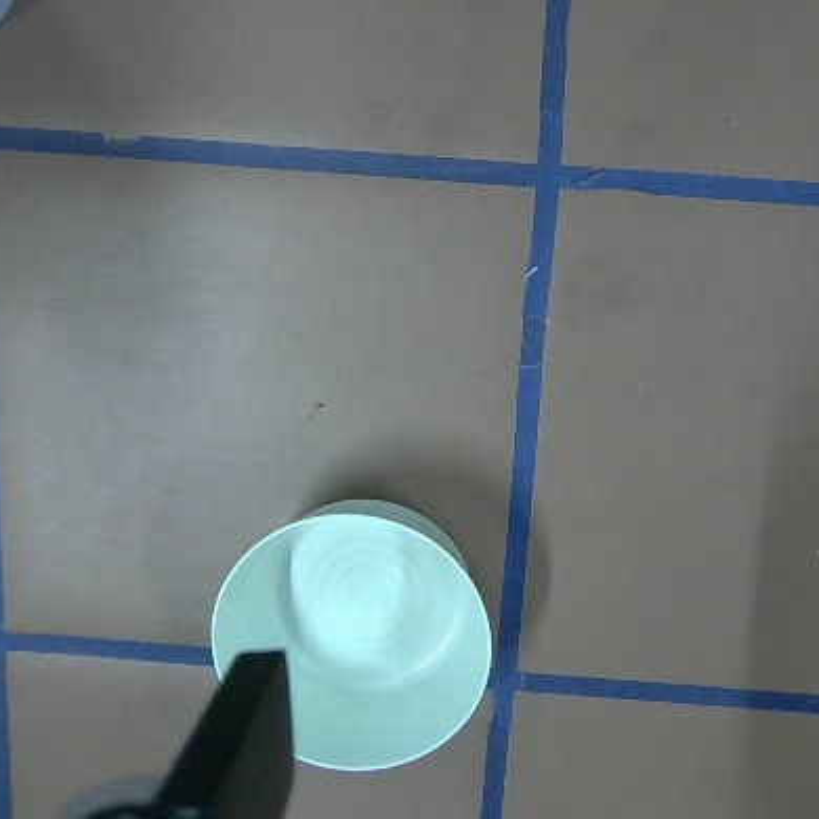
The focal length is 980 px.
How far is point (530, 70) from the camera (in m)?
0.405
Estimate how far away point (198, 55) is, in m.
0.407
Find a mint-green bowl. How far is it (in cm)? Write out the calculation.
Location: (362, 589)
Edges: (269, 536), (452, 733)
Size in the image = sqrt((452 - 269)^2 + (733 - 536)^2) = 269 px
Real size: about 11.8 cm
Depth = focal length * real size / size in the image = 980 * 11.8 / 269 = 43.0 cm
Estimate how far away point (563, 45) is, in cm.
40.2
